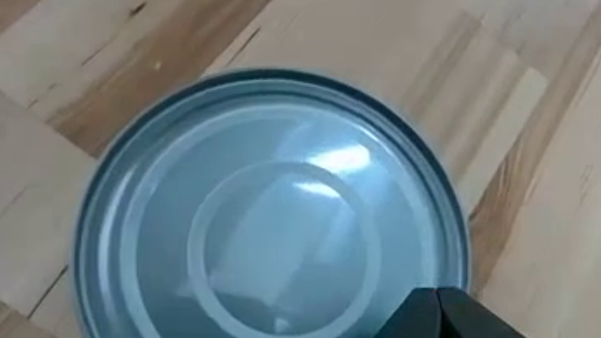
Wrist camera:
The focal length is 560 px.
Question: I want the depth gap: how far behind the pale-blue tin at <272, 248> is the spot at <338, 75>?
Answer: 2.2 inches

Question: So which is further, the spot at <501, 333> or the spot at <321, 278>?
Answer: the spot at <321, 278>

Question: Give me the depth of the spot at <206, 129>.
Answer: 4.8 inches

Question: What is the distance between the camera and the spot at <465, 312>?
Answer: 3.4 inches

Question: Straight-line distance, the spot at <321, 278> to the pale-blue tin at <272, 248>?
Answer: 0.5 inches

